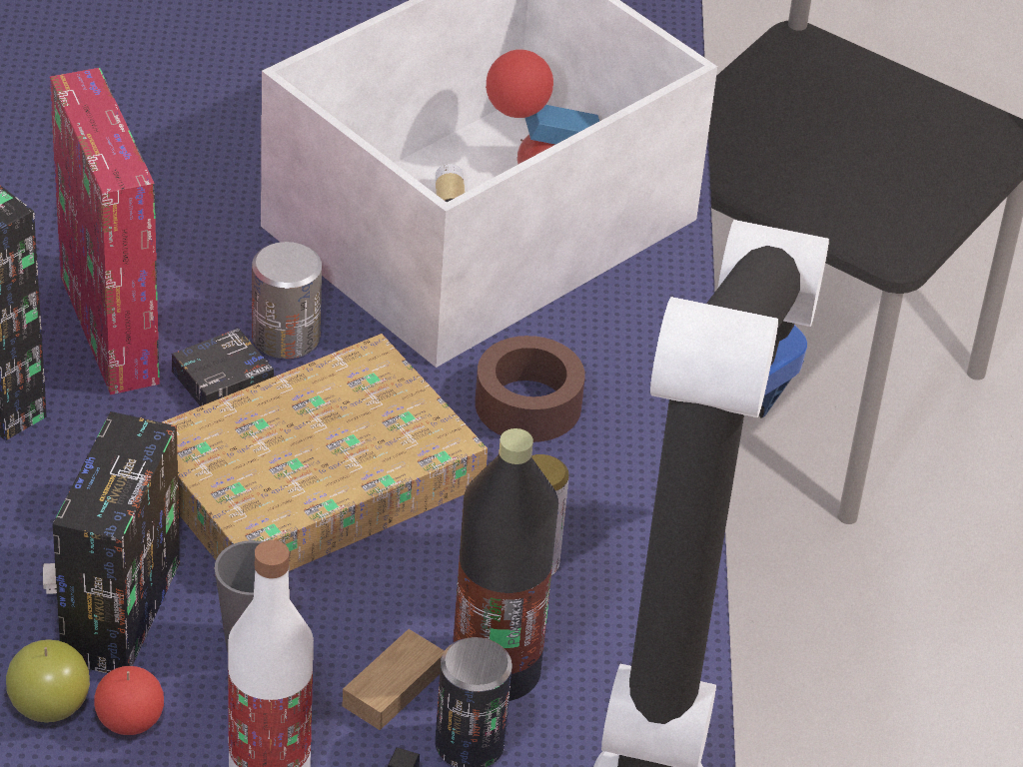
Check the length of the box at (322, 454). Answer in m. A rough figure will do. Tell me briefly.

0.3 metres.

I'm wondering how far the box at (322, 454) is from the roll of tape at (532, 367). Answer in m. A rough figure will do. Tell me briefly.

roughly 0.3 metres

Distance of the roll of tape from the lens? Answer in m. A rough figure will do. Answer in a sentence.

Its depth is about 3.2 metres.

